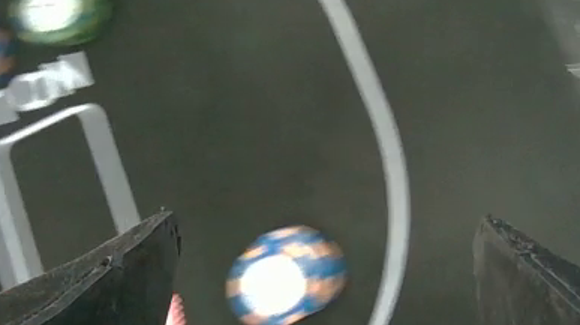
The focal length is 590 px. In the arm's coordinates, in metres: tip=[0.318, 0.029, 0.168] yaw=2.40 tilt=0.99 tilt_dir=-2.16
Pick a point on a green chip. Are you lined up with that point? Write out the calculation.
Green chip: pixel (63, 8)
Where the gripper would land, going straight down: (393, 223)
Offset right in the image ≈ -0.177 m
Offset up in the image ≈ 0.117 m
Image right, in the arm's axes = (cos(yaw), sin(yaw)) = (cos(2.40), sin(2.40)) = (-0.737, 0.675)
Image up, in the arm's axes = (-sin(yaw), cos(yaw)) = (-0.675, -0.737)
Move = offset right × image right + offset up × image up = -0.177 × (-0.737, 0.675) + 0.117 × (-0.675, -0.737) = (0.051, -0.206) m
Target = tip + move = (0.318, 0.029) + (0.051, -0.206) = (0.369, -0.177) m
Distance to move = √(0.051² + (-0.206)²) = 0.212 m
Lined up (within 0.02 m)? 0.212 ≥ 0.02, so no
